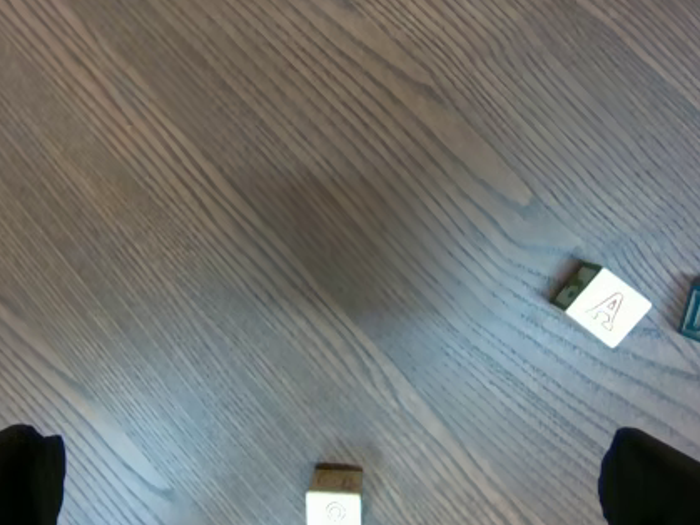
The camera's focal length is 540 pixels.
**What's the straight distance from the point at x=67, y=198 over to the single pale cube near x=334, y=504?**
24.7 centimetres.

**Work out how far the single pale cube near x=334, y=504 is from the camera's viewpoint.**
30.2 centimetres.

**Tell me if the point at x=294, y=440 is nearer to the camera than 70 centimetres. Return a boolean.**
True

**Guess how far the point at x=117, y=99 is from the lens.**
32.4 centimetres.

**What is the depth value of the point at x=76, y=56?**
32.4 centimetres.

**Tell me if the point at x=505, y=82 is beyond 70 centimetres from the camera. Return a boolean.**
False

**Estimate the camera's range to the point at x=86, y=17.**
32.2 centimetres.

